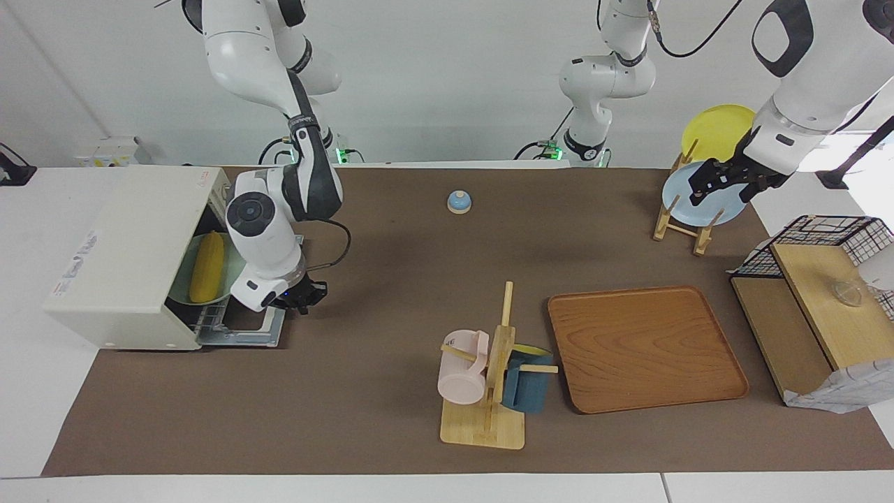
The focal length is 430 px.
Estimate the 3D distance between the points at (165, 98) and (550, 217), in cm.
159.3
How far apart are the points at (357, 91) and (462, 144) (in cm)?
51.9
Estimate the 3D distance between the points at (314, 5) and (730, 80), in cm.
164.5
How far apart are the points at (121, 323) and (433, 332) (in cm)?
58.5
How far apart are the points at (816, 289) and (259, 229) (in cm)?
102.8
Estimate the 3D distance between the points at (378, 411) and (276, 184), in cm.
47.3
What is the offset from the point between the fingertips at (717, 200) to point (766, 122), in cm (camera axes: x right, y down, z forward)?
-5.3, -8.1, -18.7
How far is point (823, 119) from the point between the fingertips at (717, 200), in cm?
23.5
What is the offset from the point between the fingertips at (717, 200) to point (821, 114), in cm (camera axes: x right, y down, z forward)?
-1.3, -7.9, -22.5
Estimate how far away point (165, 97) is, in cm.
169.9
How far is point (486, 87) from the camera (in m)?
1.74
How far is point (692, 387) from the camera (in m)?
0.88
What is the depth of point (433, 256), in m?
1.07
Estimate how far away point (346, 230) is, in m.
1.11
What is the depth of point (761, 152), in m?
0.56
